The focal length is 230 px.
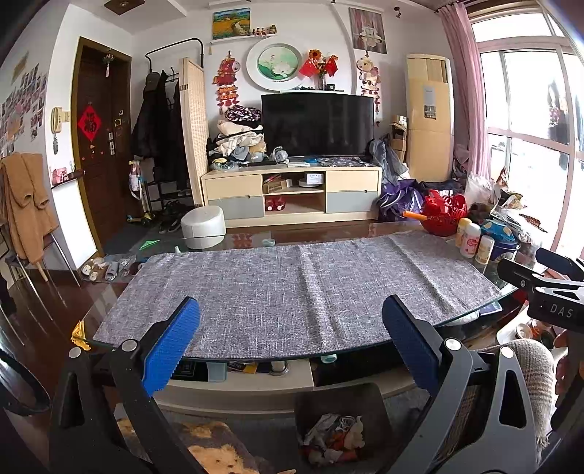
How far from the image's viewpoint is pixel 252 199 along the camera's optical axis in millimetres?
1746

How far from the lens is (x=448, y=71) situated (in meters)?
1.256

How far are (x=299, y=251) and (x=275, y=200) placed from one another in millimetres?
1294

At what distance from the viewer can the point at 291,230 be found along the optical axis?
1757mm

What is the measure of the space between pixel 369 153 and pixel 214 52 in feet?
6.151

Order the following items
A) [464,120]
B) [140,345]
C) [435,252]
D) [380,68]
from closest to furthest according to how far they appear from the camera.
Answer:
[140,345], [435,252], [464,120], [380,68]

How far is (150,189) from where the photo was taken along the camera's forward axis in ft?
6.363

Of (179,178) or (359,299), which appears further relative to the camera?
(179,178)

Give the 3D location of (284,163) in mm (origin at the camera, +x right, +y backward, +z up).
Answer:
(-70, -1844, 603)

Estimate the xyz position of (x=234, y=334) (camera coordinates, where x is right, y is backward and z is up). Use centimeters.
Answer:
(-10.9, -38.1, -18.5)

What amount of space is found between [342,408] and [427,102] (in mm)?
2290

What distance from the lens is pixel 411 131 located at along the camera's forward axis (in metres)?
1.770

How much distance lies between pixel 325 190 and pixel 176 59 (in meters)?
2.027

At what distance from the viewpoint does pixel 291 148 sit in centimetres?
195.9

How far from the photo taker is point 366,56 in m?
1.687

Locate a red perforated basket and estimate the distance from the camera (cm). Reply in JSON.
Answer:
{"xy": [443, 213], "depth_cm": 65.8}

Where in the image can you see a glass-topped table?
[109, 291]

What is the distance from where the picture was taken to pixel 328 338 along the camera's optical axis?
14.43 inches

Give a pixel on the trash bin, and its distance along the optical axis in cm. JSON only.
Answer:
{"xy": [339, 423], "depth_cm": 44.1}

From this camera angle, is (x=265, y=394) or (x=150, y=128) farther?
(x=150, y=128)
